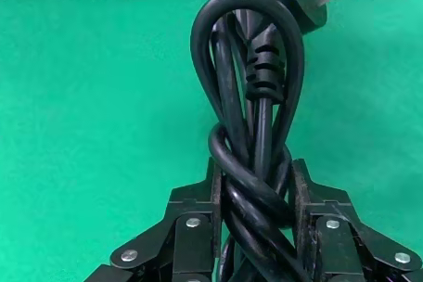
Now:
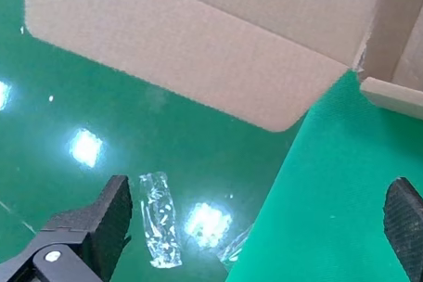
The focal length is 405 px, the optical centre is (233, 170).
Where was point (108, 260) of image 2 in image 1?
on the gripper
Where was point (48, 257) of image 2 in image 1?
on the gripper
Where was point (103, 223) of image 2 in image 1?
on the gripper
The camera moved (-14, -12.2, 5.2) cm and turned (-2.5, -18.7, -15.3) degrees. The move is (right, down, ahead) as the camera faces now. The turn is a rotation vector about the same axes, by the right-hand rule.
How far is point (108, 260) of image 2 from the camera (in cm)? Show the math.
Same point in image 1: it moves with the camera, so can't triangulate
Depth: about 12.9 cm
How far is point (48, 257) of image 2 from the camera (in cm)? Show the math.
Same point in image 1: it moves with the camera, so can't triangulate
Depth: about 10.3 cm
